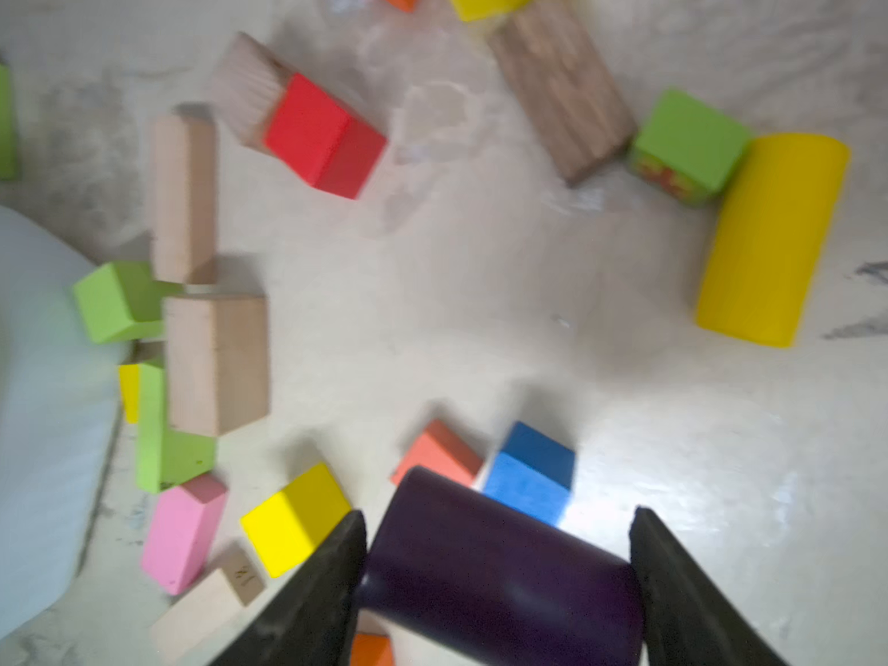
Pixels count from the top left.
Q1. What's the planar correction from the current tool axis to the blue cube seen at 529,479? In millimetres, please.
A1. Shift 10 millimetres right and 23 millimetres down.

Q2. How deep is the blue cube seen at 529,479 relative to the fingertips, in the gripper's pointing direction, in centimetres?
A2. Roughly 3.9 centimetres ahead of the tips.

